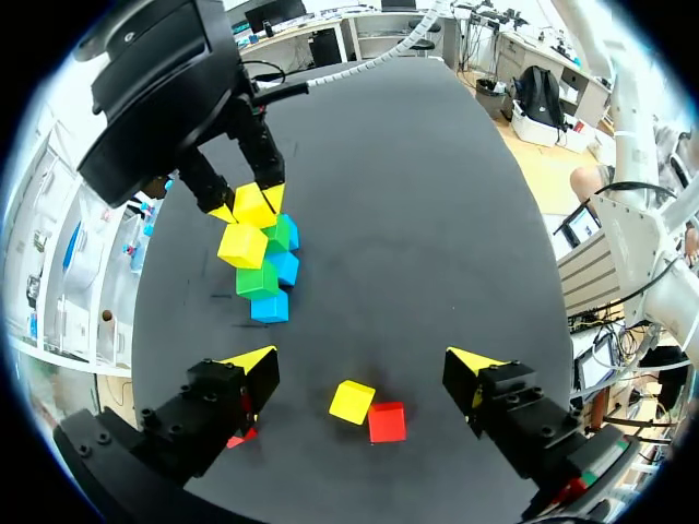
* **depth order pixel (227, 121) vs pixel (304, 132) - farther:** pixel (304, 132)
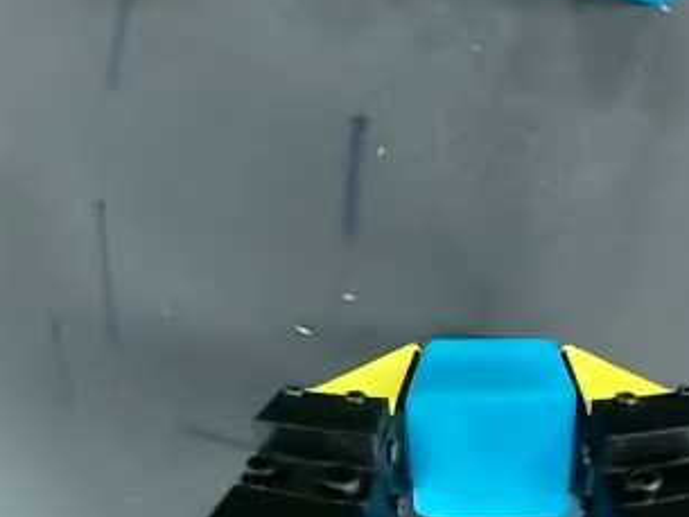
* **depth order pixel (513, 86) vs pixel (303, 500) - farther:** pixel (513, 86)
